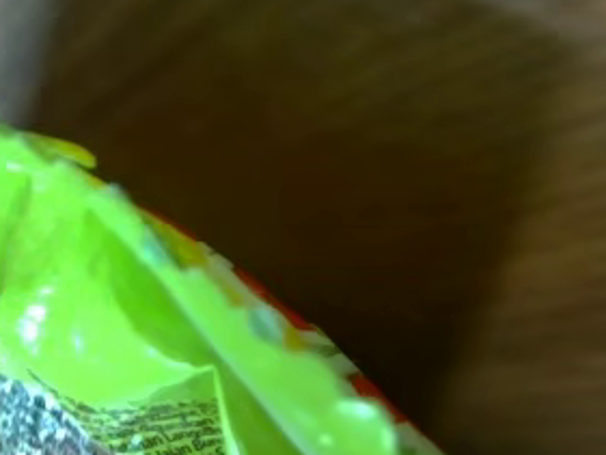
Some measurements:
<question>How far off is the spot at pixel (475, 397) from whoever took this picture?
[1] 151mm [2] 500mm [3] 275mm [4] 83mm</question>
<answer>4</answer>
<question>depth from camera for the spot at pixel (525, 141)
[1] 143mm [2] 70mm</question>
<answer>2</answer>
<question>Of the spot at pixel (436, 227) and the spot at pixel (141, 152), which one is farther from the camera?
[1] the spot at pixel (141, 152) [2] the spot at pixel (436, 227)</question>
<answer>1</answer>
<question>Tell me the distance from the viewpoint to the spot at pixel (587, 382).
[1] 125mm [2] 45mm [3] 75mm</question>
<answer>3</answer>
